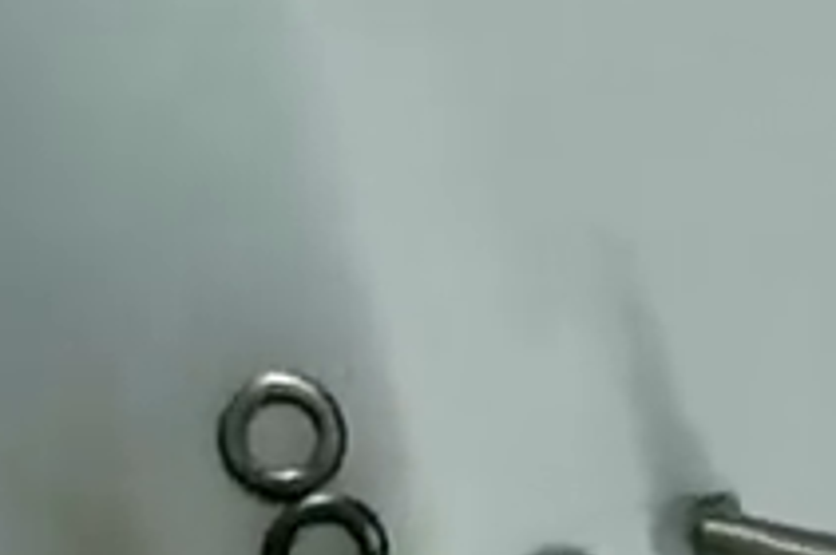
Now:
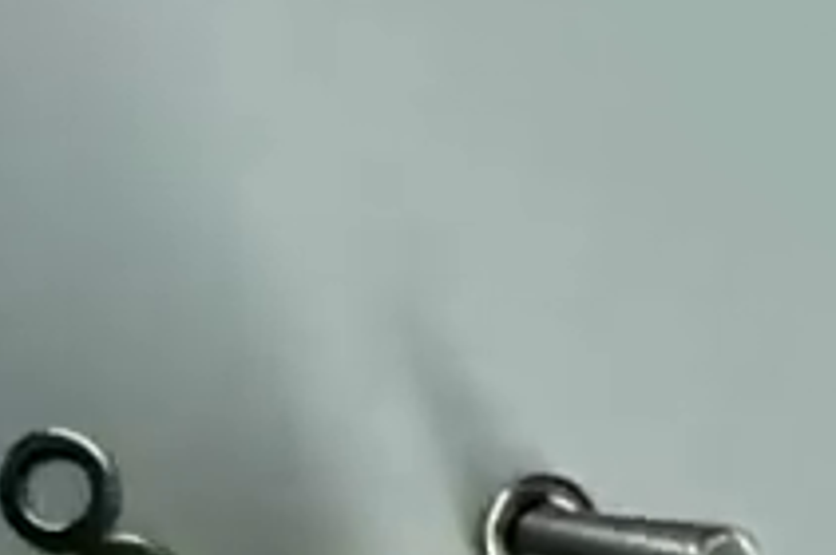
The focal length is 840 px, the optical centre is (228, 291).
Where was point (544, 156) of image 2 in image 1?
[772, 205]
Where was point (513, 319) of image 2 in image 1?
[723, 351]
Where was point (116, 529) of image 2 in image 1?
[331, 486]
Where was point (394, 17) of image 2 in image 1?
[663, 39]
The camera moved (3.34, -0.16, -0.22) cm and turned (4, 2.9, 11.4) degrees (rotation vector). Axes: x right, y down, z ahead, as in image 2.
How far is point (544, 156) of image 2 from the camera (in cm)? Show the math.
Same point in image 1: (772, 205)
Lens distortion: too large to triangulate
Depth: about 13.9 cm
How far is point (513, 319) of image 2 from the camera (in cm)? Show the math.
Same point in image 1: (723, 351)
Lens distortion: too large to triangulate
Depth: about 13.3 cm
